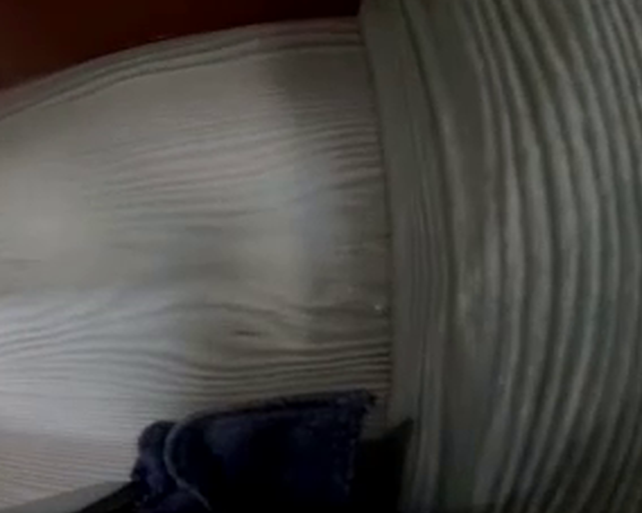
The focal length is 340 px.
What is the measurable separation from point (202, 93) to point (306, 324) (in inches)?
3.11

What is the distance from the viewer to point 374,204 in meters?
0.11

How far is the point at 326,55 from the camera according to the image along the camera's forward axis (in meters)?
0.11

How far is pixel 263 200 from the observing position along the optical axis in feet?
0.34

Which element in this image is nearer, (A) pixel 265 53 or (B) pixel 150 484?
(B) pixel 150 484

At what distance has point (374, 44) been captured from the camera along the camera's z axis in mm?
96

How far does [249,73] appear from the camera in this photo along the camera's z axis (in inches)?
4.09

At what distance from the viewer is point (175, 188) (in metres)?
0.10

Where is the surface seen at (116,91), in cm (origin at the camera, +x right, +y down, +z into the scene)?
(-6.3, -5.9, 9.7)

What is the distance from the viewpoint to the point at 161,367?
9.7 cm

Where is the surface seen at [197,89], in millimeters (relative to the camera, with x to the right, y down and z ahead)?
(-35, -55, 101)

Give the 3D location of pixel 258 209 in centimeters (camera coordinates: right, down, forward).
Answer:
(-1.8, -1.5, 10.4)

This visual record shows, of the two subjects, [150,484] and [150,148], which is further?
[150,148]

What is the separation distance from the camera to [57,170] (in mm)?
94

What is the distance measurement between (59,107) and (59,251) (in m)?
0.05

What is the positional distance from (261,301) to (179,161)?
0.05 meters

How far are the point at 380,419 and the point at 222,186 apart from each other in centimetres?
9.4

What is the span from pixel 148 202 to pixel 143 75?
0.144ft

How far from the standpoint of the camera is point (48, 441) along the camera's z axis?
8.8 centimetres

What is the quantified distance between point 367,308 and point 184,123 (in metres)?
0.08
